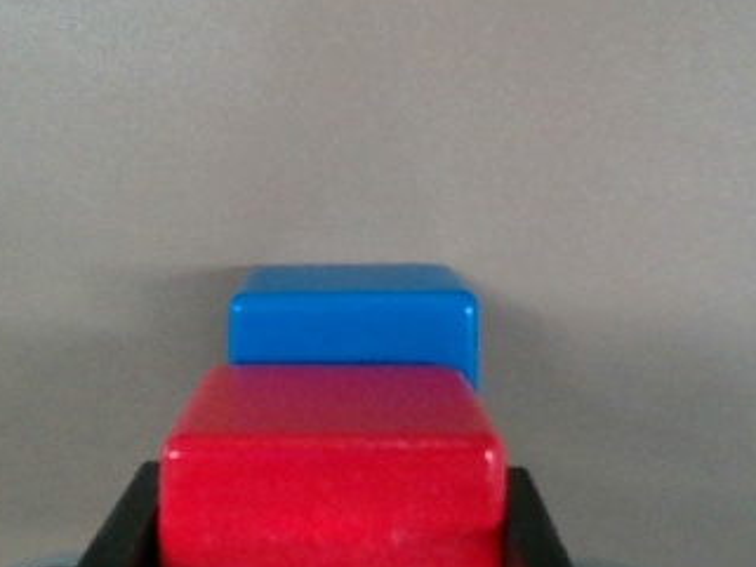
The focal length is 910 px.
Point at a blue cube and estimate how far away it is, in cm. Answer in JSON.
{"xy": [352, 323], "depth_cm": 18.1}
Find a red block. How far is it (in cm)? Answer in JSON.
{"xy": [333, 547], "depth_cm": 13.5}
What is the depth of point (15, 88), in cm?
21.9
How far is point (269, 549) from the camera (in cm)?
13.5
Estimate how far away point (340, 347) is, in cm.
18.1
